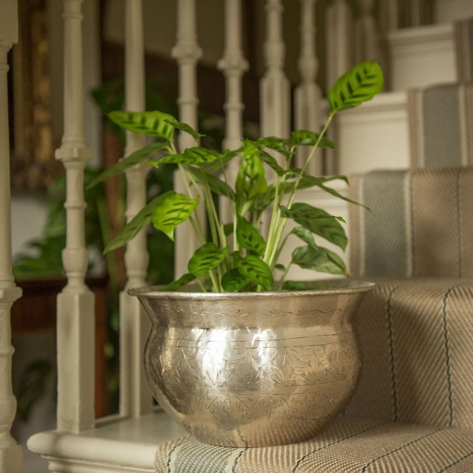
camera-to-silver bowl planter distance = 1.12 metres.
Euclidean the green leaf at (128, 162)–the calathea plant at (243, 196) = 0.14 metres.
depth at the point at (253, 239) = 1.19 metres.
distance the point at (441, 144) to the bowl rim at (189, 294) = 0.73 metres.
